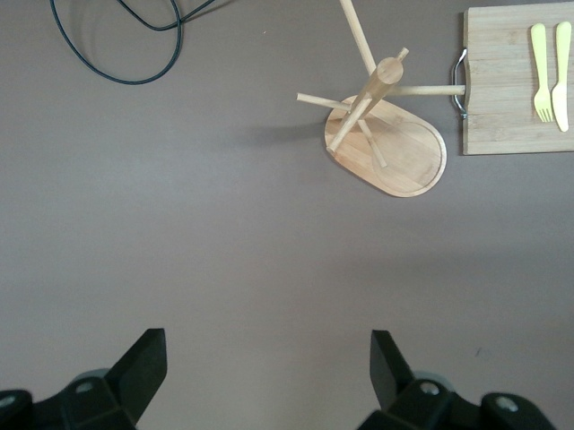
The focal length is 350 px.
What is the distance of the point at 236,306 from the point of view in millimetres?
636

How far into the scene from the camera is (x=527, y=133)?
58.1cm

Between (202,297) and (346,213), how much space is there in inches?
11.96

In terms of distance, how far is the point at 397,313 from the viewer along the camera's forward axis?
63.0cm

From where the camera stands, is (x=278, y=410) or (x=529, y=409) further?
(x=278, y=410)

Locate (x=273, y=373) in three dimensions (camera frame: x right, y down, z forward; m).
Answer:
(-0.030, 0.288, 0.646)

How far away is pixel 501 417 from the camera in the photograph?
0.297 ft

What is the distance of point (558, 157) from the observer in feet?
1.965

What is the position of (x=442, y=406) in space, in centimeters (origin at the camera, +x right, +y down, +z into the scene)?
(4.3, 5.3, 9.7)

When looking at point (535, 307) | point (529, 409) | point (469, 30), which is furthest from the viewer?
point (535, 307)

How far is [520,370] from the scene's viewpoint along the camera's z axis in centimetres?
63.3

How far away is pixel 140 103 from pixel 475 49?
578mm

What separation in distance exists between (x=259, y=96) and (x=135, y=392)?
0.553 meters

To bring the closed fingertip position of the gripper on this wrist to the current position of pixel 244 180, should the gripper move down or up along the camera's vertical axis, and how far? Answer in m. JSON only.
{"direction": "up", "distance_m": 0.130}

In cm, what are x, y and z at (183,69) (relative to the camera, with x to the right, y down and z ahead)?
(-18.5, -26.0, 60.1)

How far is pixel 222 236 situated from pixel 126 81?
1.050 ft

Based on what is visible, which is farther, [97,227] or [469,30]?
[97,227]

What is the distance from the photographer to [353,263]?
0.624m

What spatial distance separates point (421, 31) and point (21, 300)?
2.847 feet

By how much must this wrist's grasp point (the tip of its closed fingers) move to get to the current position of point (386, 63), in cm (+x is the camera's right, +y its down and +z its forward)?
(9.6, -20.1, 14.4)

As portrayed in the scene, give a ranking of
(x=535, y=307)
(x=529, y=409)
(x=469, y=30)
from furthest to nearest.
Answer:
(x=535, y=307) → (x=469, y=30) → (x=529, y=409)

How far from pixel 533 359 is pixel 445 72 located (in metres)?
0.542

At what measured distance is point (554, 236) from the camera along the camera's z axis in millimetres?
611

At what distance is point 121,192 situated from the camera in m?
0.623

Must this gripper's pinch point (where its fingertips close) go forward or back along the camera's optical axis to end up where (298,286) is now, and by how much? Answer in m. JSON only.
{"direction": "forward", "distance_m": 0.466}

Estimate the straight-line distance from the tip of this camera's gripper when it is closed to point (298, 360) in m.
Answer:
0.519
